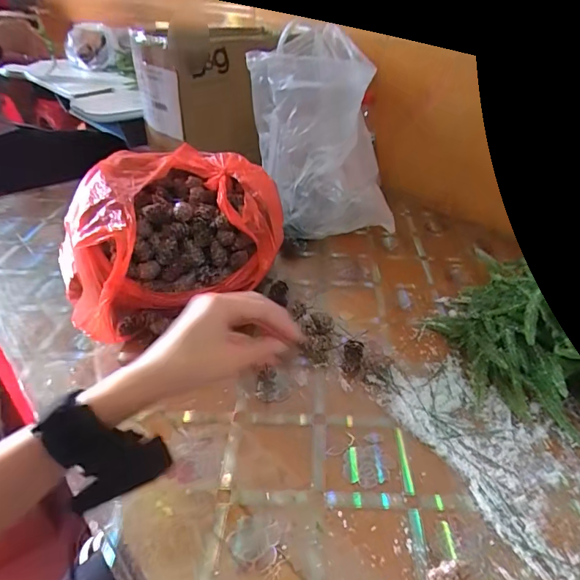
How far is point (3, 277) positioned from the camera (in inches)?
23.63

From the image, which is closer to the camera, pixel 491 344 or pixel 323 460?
pixel 323 460

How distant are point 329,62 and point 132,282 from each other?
1.541ft

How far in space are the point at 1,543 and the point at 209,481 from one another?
2.121 feet

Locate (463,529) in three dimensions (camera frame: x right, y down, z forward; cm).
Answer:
(14.5, 20.1, 35.2)

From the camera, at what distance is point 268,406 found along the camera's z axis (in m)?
0.446

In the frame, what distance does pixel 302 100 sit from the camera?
64.2 cm

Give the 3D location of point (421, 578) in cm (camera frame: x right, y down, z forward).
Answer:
(10.0, 22.0, 32.0)

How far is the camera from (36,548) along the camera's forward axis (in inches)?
30.30

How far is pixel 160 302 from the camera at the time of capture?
504 mm

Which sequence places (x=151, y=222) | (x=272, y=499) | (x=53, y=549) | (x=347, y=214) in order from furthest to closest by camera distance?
(x=53, y=549) → (x=347, y=214) → (x=151, y=222) → (x=272, y=499)

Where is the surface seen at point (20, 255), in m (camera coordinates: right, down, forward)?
(-0.406, -0.051, 0.631)

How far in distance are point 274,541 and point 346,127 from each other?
0.550 m

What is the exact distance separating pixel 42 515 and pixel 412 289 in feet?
2.568

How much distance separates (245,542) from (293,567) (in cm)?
4.2

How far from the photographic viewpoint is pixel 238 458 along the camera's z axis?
394 mm

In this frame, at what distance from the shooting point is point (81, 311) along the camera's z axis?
0.477 meters

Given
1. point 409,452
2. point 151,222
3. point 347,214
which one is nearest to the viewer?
point 409,452

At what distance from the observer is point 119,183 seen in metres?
0.524

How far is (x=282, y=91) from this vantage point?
25.10 inches

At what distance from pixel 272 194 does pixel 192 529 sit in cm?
35.6

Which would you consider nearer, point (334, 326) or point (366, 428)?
point (366, 428)

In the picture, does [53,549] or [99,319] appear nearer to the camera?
[99,319]
